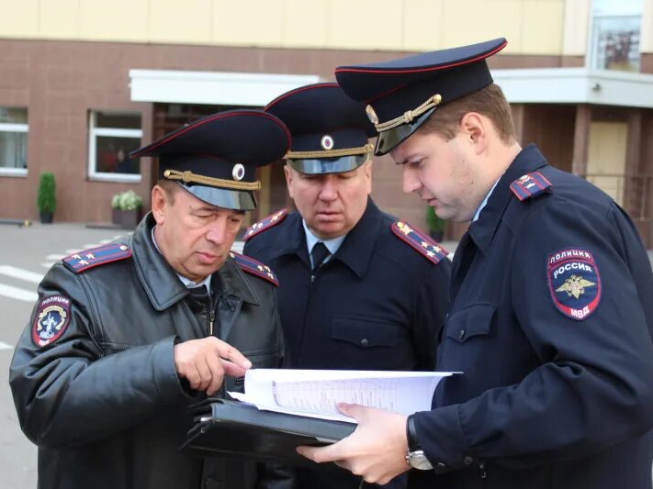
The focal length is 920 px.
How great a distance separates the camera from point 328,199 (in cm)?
336

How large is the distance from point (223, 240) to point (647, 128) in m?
17.6

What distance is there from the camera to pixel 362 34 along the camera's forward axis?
1903 cm

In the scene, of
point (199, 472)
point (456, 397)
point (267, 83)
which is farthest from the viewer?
point (267, 83)

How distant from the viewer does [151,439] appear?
8.18 feet

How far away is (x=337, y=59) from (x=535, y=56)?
13.3ft

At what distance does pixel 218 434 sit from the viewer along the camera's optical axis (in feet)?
6.92

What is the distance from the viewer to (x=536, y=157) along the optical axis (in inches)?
87.7

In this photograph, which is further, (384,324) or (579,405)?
(384,324)

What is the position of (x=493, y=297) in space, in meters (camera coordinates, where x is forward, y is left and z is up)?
(2.10, -0.38, -0.12)

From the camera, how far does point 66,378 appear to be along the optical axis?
7.39ft

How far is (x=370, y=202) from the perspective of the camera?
3663 millimetres

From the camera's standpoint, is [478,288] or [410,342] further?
[410,342]

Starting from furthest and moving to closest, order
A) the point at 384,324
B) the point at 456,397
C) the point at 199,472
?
the point at 384,324 > the point at 199,472 > the point at 456,397

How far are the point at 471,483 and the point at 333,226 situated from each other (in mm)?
1414

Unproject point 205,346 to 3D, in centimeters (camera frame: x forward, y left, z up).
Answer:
(228, 30, -25)

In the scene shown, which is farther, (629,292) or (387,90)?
(387,90)

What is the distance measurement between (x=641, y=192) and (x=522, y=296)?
1774cm

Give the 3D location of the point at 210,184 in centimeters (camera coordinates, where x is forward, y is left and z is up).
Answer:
(264, 33, 17)

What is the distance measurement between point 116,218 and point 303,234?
16941 mm

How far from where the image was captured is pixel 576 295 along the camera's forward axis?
187 centimetres

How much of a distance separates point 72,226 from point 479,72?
19.0 meters

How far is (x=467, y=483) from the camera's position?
2.17 metres
